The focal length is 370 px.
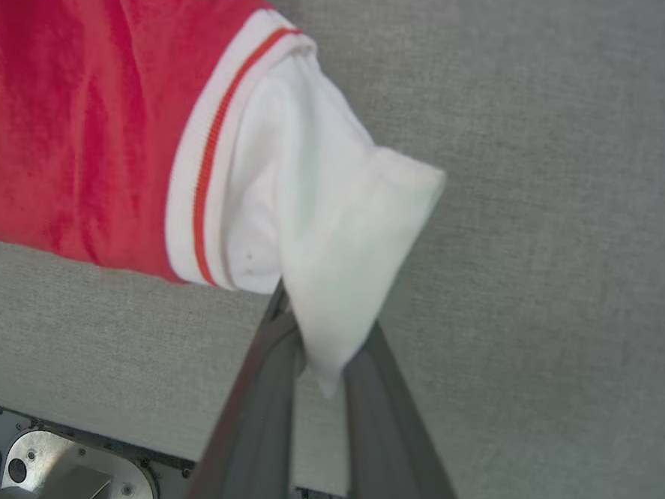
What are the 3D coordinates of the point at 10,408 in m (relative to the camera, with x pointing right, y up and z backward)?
(-0.157, -0.078, -0.165)

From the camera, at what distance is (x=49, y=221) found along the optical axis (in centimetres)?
13.8

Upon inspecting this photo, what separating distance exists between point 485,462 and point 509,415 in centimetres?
2.2

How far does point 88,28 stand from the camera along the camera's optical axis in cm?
13.1

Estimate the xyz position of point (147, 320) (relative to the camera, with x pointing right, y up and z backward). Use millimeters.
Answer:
(-81, -31, -154)

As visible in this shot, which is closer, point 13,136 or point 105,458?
point 13,136

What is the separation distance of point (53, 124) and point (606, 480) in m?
0.263

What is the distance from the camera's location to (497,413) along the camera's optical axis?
149 millimetres

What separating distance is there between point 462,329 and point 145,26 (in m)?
0.164

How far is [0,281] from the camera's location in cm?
15.6

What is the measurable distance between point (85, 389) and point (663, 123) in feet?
0.878

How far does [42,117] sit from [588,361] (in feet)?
0.776

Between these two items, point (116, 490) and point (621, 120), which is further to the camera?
point (116, 490)

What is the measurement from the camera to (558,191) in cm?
14.4

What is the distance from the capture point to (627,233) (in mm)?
144

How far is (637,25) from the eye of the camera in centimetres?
14.2

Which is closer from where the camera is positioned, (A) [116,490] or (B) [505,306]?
(B) [505,306]

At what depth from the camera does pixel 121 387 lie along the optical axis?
0.158 m

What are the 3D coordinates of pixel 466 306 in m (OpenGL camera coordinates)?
(0.052, -0.022, -0.147)

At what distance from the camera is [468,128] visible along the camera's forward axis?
0.469 ft

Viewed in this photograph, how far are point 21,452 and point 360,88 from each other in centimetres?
23.6
